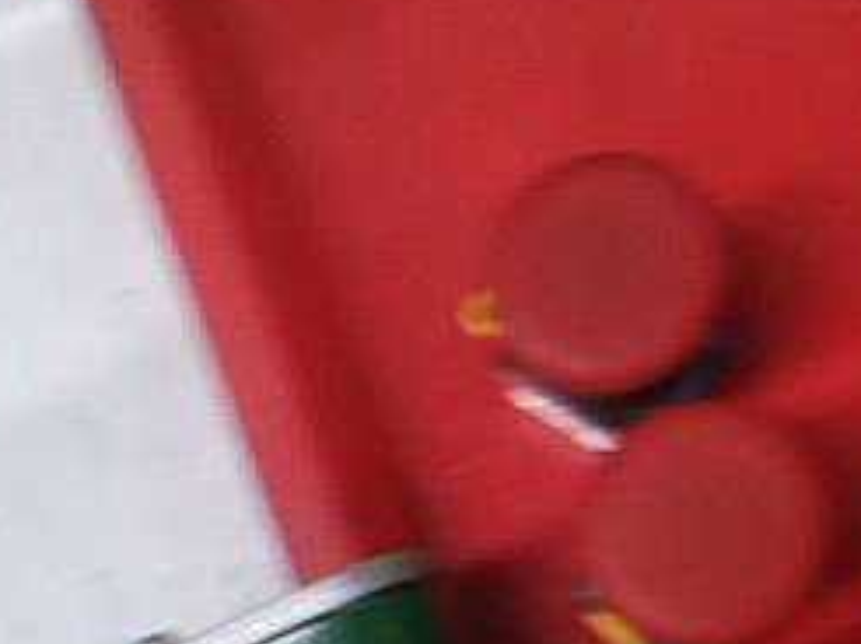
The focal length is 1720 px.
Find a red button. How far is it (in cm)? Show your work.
Pixel: (705, 516)
Endpoints: (629, 622), (786, 434)
Apparent span = √((786 − 629)² + (622 − 434)²) = 245 px
Real span ≈ 3.7 cm
Depth = focal length × real span / apparent span = 1720 × 3.7 / 245 = 26.0 cm
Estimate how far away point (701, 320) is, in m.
0.266
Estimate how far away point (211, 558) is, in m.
0.341
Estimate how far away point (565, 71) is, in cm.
35.0
